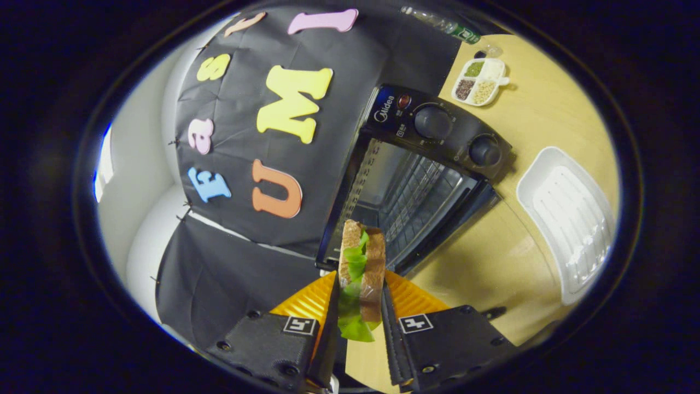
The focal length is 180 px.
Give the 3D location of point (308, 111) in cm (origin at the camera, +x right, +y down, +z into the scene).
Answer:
(-16.8, -38.7, 58.0)

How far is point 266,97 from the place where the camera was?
1.807 ft

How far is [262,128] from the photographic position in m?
0.634

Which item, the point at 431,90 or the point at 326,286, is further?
the point at 431,90

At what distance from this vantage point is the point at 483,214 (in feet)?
0.590

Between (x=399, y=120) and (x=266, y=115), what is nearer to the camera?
(x=399, y=120)

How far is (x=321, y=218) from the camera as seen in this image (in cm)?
84.7

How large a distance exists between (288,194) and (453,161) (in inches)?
29.82

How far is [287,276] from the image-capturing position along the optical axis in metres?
0.892

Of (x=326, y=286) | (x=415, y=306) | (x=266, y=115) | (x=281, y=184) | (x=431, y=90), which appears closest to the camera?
(x=415, y=306)

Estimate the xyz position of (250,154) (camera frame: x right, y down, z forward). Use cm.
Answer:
(-47.6, -24.8, 70.4)

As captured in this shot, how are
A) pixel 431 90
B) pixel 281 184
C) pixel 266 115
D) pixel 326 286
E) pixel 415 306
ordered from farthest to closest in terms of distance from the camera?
1. pixel 281 184
2. pixel 266 115
3. pixel 431 90
4. pixel 326 286
5. pixel 415 306

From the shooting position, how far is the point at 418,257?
254mm

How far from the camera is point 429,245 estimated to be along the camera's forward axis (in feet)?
0.784

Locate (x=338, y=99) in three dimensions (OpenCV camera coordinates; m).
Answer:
(-0.050, -0.416, 0.540)

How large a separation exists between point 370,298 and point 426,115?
17.3 cm

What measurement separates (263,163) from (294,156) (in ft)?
0.557

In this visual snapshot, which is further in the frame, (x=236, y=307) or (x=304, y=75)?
(x=236, y=307)

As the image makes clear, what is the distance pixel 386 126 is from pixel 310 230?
82.7cm

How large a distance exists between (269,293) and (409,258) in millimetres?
1083

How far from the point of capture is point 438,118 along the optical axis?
0.420 ft

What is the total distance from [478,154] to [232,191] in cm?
102.9

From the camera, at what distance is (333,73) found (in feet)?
1.543
